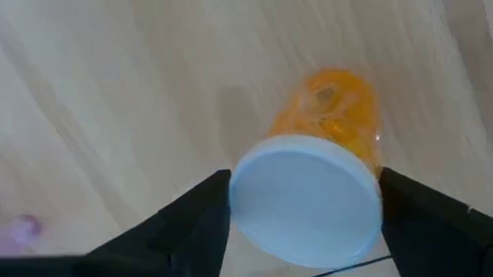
Is the orange cylindrical medicine bottle less than 10 mm from the gripper's fingertips? Reply YES or NO. NO
